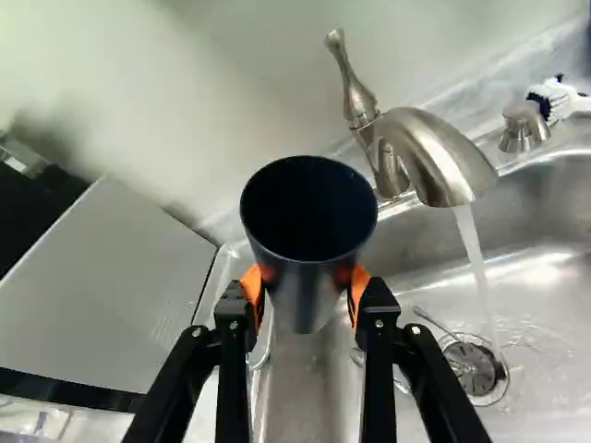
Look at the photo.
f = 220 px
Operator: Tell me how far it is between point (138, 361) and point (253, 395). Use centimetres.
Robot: approximately 21.8 cm
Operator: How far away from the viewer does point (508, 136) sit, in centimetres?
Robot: approximately 33.5 cm
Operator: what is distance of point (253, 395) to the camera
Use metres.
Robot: approximately 0.337 m
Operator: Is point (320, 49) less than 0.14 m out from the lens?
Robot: no
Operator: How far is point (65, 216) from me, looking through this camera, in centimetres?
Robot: approximately 36.4 cm
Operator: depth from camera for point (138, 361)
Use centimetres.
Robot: approximately 38.2 cm
